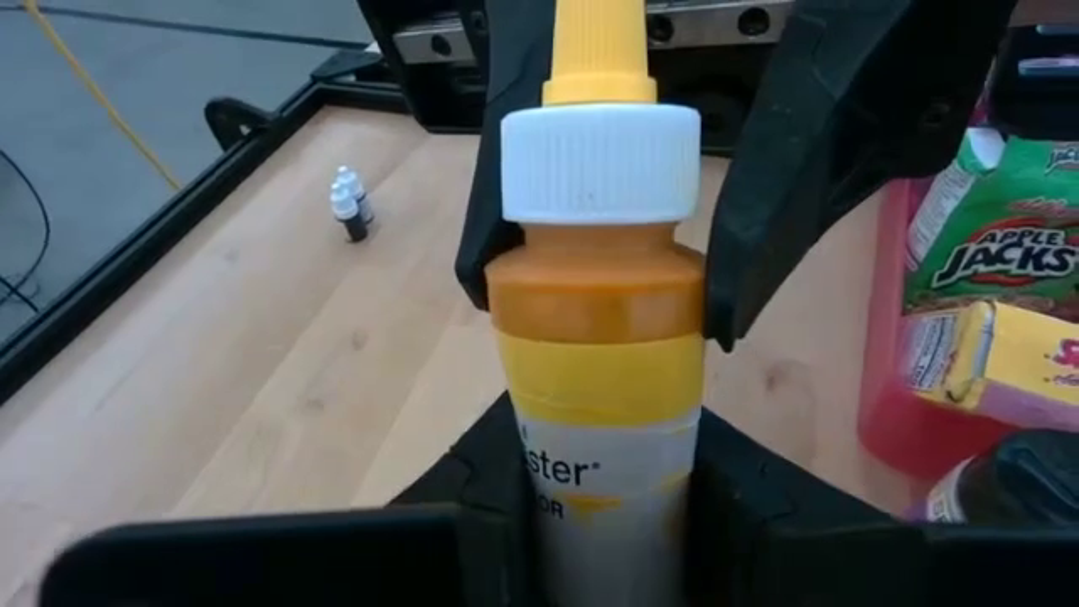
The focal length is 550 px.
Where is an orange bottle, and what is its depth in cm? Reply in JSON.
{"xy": [597, 289], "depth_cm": 6.4}
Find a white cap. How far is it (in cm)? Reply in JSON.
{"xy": [601, 159], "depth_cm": 6.4}
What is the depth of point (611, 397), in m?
0.067
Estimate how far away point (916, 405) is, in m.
0.241
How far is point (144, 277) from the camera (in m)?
0.413
